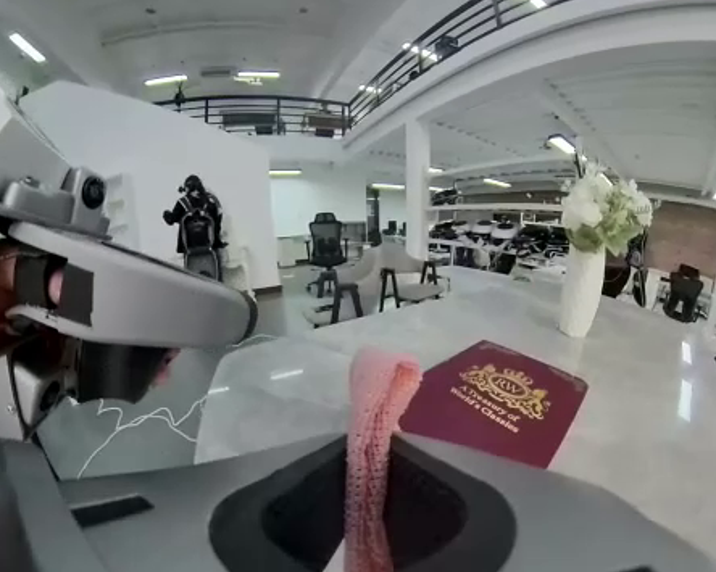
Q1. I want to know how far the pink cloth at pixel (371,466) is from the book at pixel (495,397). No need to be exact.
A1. 19 centimetres.

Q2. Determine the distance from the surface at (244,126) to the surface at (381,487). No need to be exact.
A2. 580 centimetres.

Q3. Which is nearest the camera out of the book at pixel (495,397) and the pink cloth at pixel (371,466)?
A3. The pink cloth.

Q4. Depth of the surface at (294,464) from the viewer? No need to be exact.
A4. 6 centimetres.

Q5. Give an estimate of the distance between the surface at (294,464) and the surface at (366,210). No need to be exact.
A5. 590 centimetres.

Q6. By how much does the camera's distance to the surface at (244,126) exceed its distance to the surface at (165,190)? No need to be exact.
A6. 153 centimetres.

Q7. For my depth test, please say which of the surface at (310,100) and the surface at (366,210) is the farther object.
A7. The surface at (366,210).

